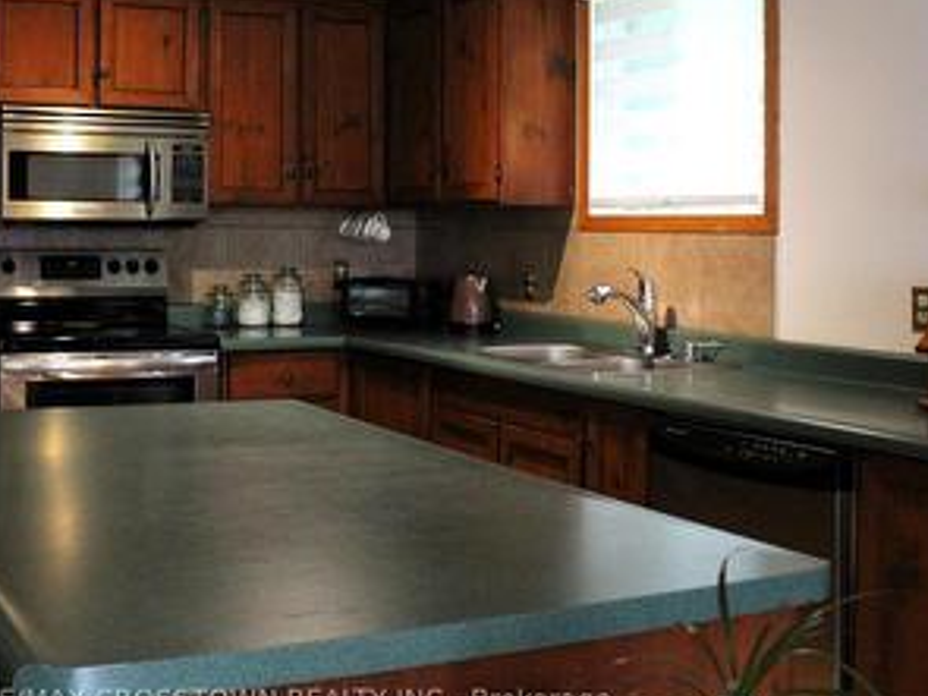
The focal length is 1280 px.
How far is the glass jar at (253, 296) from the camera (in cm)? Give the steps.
Endpoints: (253, 271), (253, 328)
Real size: about 21.6 cm
Size in the image = 328 - 271 = 57 px
Distance = focal length * real size / size in the image = 1280 * 21.6 / 57 = 485.1 cm
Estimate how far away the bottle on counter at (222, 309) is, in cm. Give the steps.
Endpoints: (220, 284), (220, 330)
Real size: about 17.8 cm
Size in the image = 330 - 284 = 46 px
Distance = focal length * real size / size in the image = 1280 * 17.8 / 46 = 495.3 cm
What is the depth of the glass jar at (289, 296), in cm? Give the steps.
Endpoints: (287, 266), (287, 327)
Real size: about 23.7 cm
Size in the image = 327 - 266 = 61 px
Distance = focal length * real size / size in the image = 1280 * 23.7 / 61 = 497.3 cm
